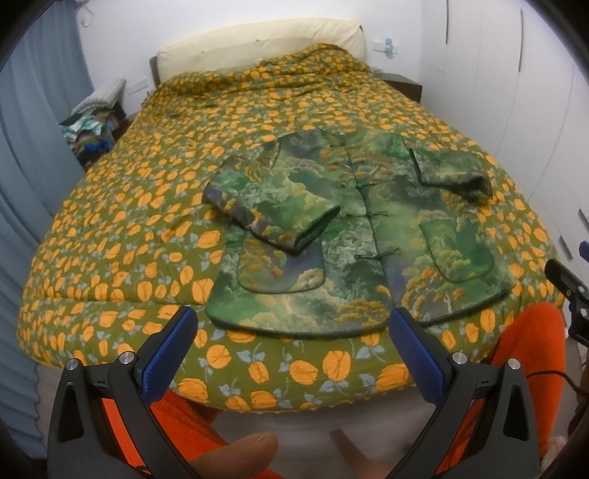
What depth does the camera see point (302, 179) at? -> 52.1 cm
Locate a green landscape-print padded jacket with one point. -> (353, 235)
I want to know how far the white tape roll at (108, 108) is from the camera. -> white tape roll not found
